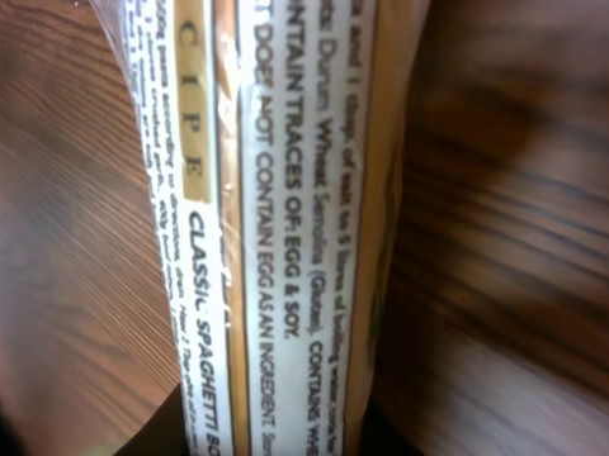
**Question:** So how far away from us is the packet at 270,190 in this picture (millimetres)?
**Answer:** Somewhere near 49 mm.

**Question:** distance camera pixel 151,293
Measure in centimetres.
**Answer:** Approximately 18 cm.

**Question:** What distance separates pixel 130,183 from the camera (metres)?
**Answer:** The camera is 0.18 m from pixel 130,183.

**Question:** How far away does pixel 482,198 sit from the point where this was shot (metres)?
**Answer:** I'd say 0.10 m.

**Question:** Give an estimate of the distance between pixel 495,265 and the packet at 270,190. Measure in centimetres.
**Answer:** Straight line: 7 cm.

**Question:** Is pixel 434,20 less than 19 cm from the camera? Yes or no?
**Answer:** yes

